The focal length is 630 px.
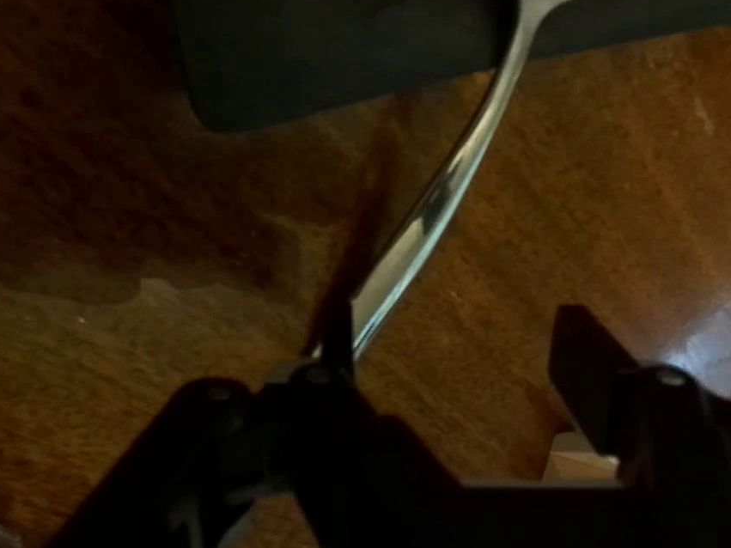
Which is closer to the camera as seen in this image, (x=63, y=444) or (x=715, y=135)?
(x=63, y=444)

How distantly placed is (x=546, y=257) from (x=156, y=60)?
0.15m

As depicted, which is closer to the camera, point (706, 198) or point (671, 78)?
point (671, 78)

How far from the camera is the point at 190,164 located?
0.522ft

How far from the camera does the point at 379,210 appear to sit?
7.49 inches

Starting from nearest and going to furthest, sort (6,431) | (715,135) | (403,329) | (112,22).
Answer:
(112,22) → (6,431) → (403,329) → (715,135)

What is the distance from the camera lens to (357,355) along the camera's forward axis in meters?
0.20

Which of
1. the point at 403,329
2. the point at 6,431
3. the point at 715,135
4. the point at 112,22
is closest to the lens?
the point at 112,22

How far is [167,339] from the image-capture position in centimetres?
17.5

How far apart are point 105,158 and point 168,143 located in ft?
0.05

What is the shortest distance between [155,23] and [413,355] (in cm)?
13.2

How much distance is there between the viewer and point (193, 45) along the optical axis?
0.391ft

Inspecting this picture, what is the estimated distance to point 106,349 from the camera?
0.550 ft

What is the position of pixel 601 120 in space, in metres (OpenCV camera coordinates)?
(0.079, -0.052, 0.216)

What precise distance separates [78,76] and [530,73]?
0.13 meters

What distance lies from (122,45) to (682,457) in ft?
0.45

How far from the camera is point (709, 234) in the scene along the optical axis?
10.55 inches

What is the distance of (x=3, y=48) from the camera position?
0.13 meters

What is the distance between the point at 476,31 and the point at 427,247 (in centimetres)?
6.1

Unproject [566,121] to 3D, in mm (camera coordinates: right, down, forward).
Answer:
(66, -50, 209)

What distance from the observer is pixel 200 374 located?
0.605 ft

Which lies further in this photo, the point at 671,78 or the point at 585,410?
the point at 671,78

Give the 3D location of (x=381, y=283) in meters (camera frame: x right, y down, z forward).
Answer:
(0.005, 0.003, 0.191)
